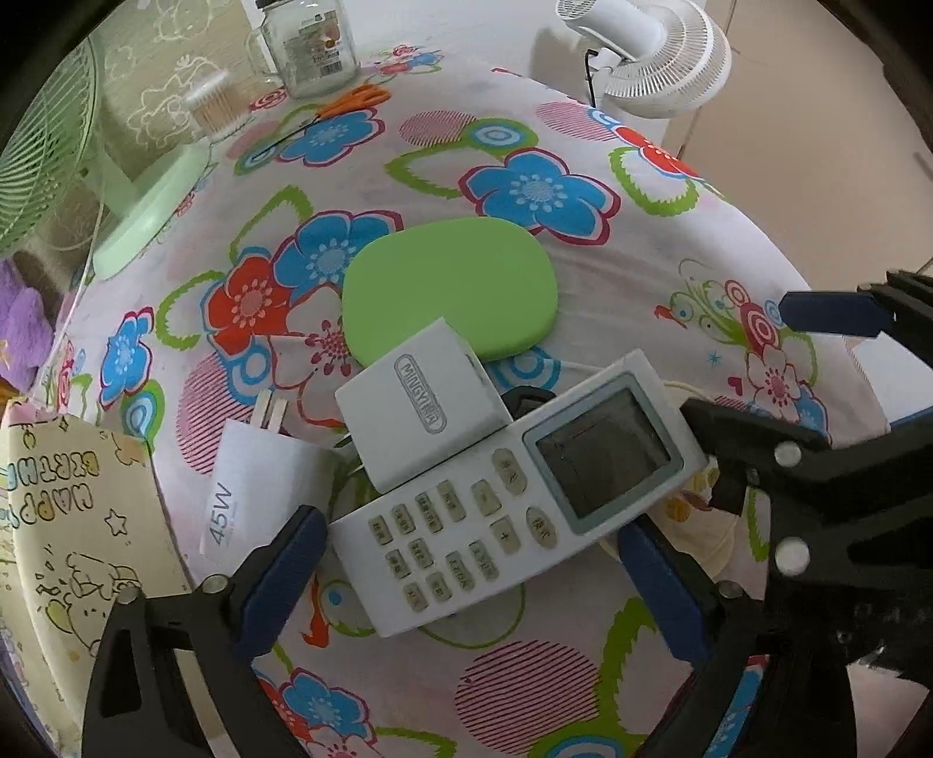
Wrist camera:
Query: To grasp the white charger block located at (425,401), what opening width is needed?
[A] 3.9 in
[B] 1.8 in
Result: [B]
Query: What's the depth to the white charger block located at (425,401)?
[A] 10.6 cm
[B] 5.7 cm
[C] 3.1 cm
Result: [A]
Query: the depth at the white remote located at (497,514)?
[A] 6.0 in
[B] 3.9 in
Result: [B]
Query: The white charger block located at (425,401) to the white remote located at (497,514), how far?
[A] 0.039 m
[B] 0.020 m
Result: [A]
